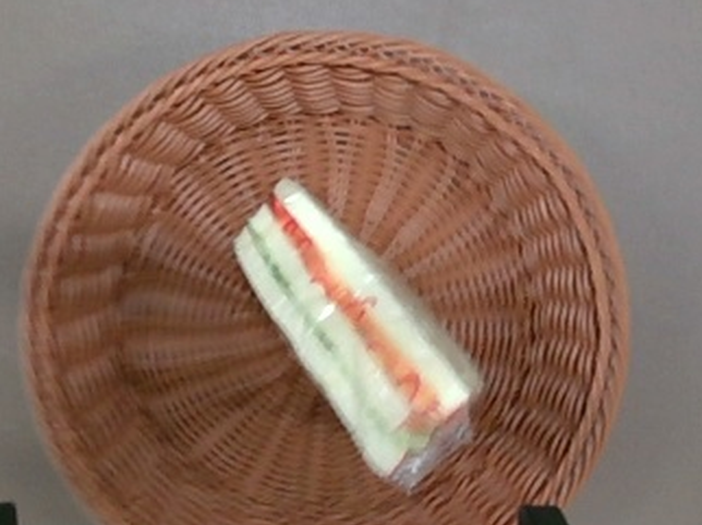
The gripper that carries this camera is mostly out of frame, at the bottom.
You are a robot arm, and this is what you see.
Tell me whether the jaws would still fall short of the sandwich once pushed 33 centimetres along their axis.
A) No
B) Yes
A
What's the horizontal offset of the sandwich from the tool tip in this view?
right 2.0 centimetres
